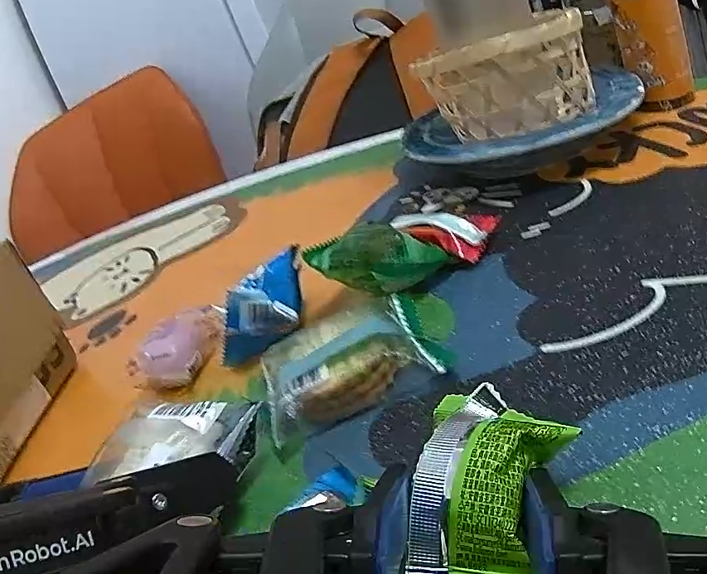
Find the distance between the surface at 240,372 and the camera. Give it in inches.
12.0 in
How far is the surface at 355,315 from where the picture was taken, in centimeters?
26.0 cm
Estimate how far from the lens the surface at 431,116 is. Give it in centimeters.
43.8 cm
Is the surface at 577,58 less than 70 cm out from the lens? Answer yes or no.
yes
